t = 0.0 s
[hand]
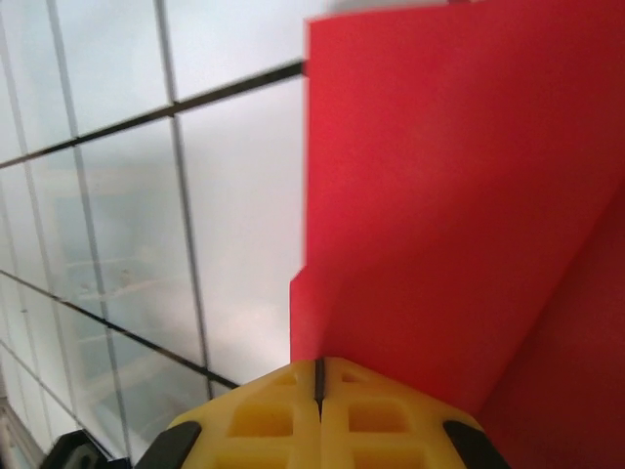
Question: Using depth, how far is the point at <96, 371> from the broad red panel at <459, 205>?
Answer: 25.9 centimeters

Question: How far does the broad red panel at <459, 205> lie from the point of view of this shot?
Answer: 6.7 centimeters

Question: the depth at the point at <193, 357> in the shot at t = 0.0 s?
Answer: 15.6 centimeters

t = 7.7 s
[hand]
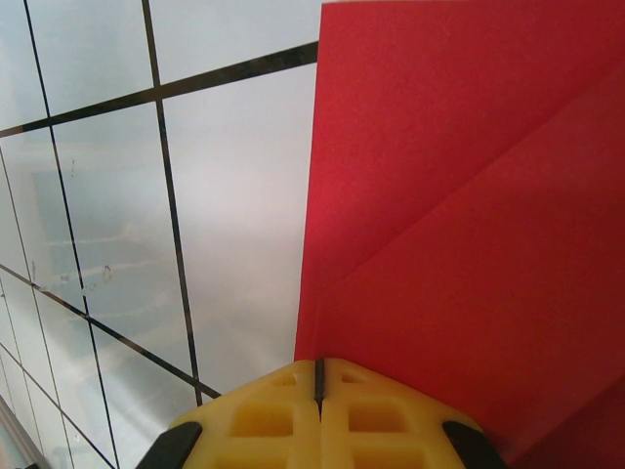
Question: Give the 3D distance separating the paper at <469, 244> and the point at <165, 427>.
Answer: 15.9 centimeters

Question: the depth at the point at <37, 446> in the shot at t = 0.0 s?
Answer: 43.6 centimeters

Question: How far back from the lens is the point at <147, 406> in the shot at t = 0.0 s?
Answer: 19.8 centimeters

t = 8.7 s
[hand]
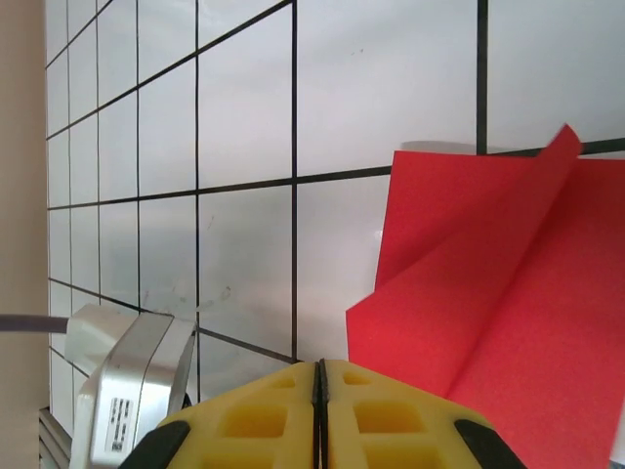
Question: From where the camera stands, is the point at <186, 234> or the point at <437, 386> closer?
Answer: the point at <437, 386>

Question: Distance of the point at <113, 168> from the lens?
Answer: 38.3 centimeters

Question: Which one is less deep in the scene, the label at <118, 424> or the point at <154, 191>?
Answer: the label at <118, 424>

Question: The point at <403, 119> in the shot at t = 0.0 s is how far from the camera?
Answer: 6.9 centimeters

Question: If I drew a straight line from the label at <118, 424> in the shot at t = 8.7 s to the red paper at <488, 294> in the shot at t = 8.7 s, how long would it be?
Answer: 13.5 centimeters

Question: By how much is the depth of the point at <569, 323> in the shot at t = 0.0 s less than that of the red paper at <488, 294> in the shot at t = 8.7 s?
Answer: 7.3 centimeters

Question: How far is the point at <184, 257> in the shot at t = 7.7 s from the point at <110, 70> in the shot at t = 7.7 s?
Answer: 7.0 centimeters

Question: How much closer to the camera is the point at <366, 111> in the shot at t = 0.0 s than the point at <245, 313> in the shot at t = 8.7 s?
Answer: 17.1 centimeters

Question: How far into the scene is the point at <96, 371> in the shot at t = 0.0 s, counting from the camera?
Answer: 24.5 centimeters

